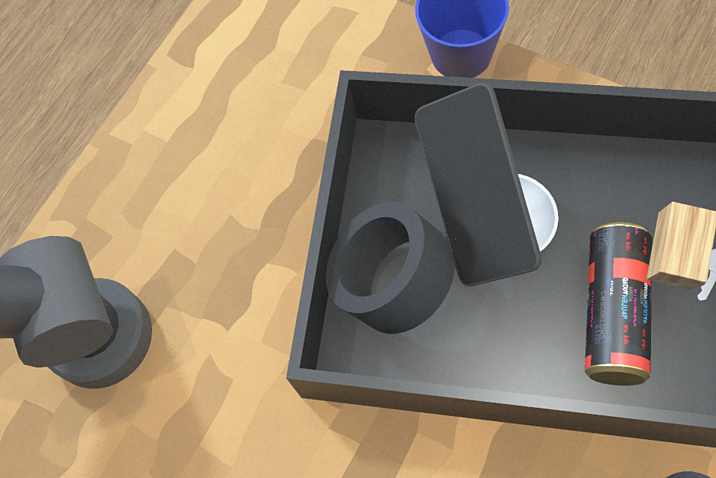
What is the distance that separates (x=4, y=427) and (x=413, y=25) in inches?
22.57

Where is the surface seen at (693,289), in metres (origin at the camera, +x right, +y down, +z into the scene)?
(0.302, 0.045, 0.755)

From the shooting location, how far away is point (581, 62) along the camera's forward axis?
191.7 centimetres

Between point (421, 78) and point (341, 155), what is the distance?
0.341 ft

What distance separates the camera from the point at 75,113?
201.3cm

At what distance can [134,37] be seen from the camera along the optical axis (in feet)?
6.835

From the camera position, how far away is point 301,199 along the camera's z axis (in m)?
0.837

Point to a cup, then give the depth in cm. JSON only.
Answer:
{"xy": [461, 30], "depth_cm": 89.0}

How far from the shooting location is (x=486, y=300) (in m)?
0.772

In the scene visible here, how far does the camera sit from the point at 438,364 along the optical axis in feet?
2.472

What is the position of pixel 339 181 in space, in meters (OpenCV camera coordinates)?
(-0.017, -0.055, 0.797)

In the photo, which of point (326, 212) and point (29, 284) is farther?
point (326, 212)

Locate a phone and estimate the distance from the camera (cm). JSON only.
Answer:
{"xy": [477, 186], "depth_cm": 70.4}

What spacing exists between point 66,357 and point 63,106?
145.9 centimetres

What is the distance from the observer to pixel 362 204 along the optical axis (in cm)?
82.4

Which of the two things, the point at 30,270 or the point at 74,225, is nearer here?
the point at 30,270

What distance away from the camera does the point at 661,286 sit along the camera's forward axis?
75.9cm

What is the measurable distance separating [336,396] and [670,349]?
0.295m
